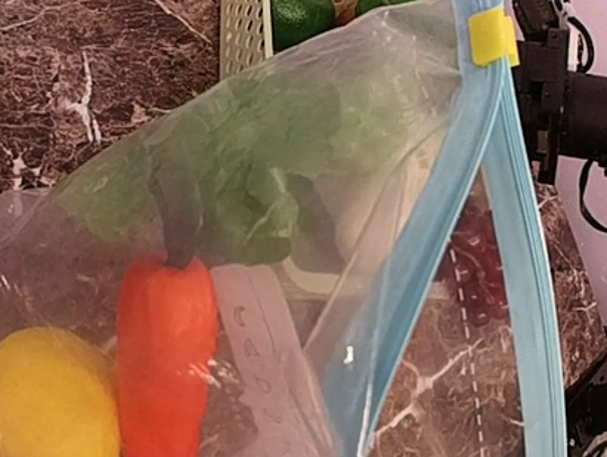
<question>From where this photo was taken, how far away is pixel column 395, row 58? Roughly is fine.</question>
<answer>~13 centimetres</answer>
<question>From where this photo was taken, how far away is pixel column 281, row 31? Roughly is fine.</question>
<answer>~38 centimetres</answer>
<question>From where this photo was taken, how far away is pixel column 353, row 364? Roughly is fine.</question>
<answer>~9 centimetres</answer>
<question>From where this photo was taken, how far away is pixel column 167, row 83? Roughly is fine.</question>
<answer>~35 centimetres</answer>
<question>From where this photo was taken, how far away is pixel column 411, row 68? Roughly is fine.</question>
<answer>~13 centimetres</answer>
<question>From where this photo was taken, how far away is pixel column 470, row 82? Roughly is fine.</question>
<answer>~12 centimetres</answer>
